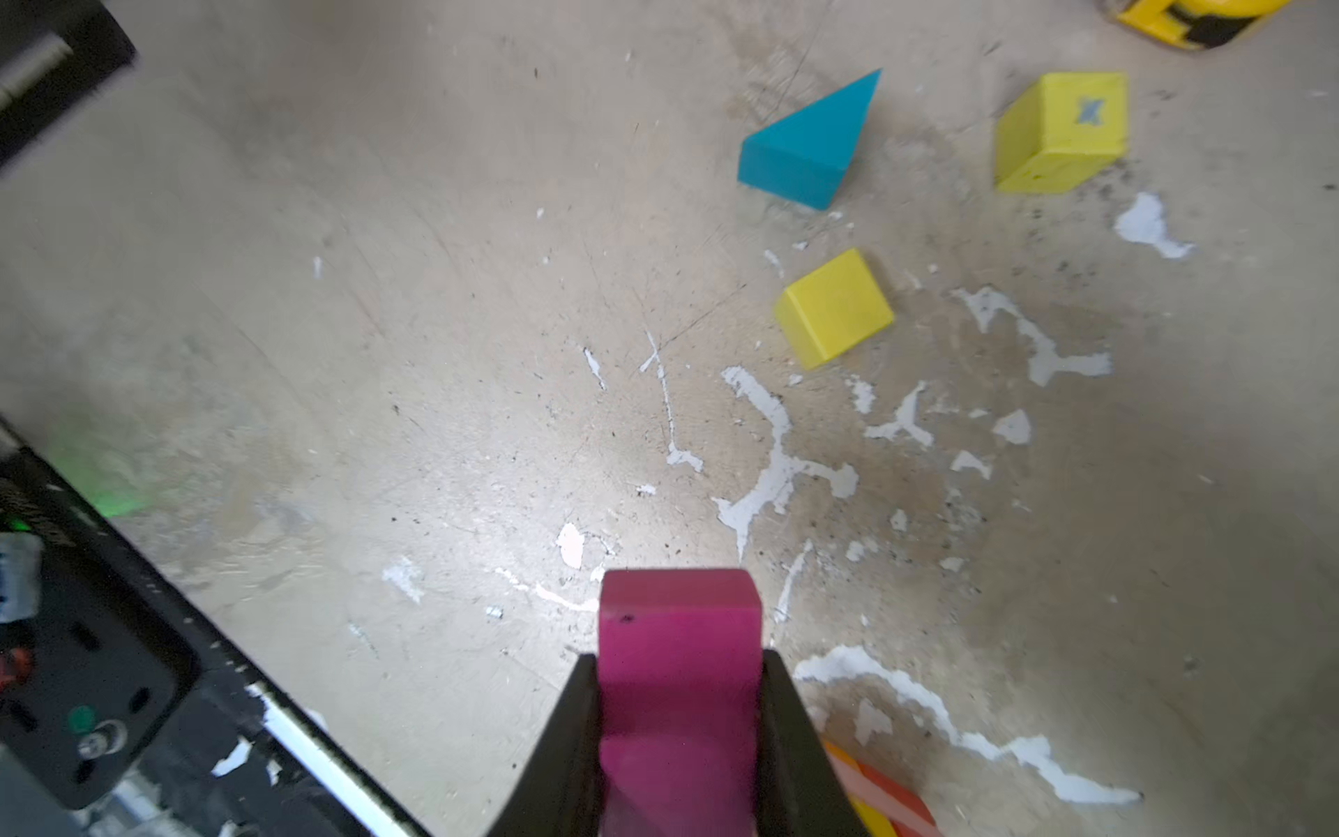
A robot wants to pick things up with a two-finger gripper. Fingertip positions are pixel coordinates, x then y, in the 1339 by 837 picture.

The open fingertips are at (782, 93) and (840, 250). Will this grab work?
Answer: Yes

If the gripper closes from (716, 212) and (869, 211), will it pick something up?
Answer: No

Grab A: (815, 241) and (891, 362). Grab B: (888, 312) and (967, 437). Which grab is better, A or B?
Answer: A

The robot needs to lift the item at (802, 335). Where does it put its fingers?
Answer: [[797, 249], [861, 386]]

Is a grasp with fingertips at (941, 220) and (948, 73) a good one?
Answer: No

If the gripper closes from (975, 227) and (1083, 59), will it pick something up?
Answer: Yes

